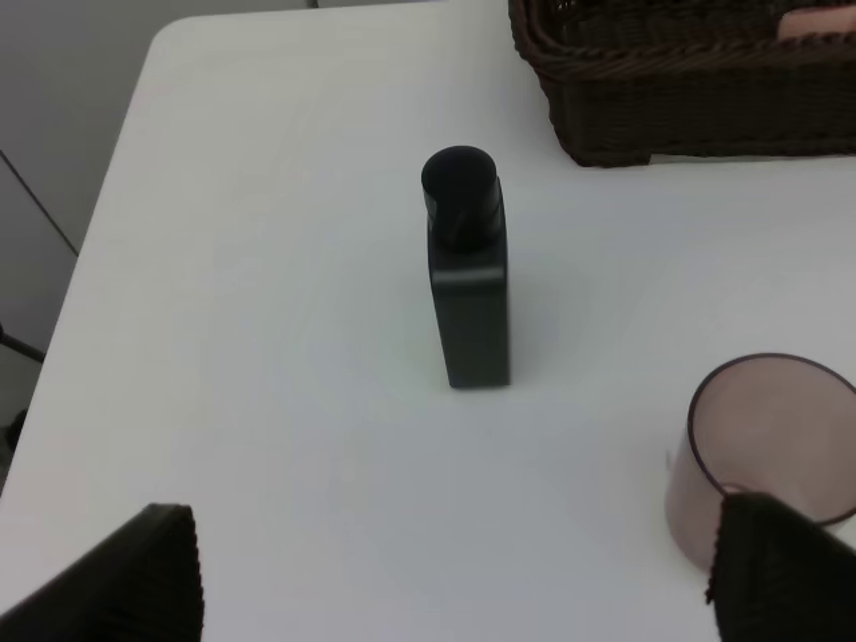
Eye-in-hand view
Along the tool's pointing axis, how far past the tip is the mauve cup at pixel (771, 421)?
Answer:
About 0.187m.
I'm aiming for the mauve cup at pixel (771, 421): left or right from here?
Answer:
Hmm, right.
